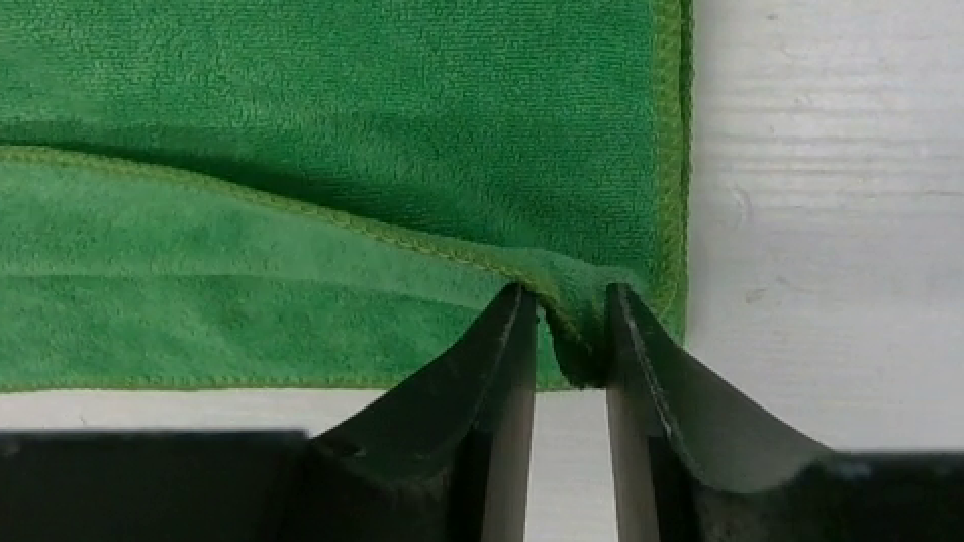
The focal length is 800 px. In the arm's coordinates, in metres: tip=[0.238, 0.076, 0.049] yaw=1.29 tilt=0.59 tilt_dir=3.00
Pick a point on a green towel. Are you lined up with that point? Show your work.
Green towel: pixel (302, 43)
Where the gripper would land: (582, 248)
Offset right in the picture ~ -0.061 m
Offset up in the picture ~ 0.044 m
Picture right, in the arm's axes = (cos(yaw), sin(yaw)) = (cos(1.29), sin(1.29)) = (0.277, 0.961)
Picture up, in the arm's axes = (-sin(yaw), cos(yaw)) = (-0.961, 0.277)
Move = offset right * picture right + offset up * picture up = -0.061 * (0.277, 0.961) + 0.044 * (-0.961, 0.277) = (-0.059, -0.046) m
Goal = tip + move = (0.238, 0.076) + (-0.059, -0.046) = (0.179, 0.030) m
Length of the move = sqrt((-0.059)**2 + (-0.046)**2) = 0.075 m
Lined up (within 0.02 m)? 0.075 >= 0.02, so no
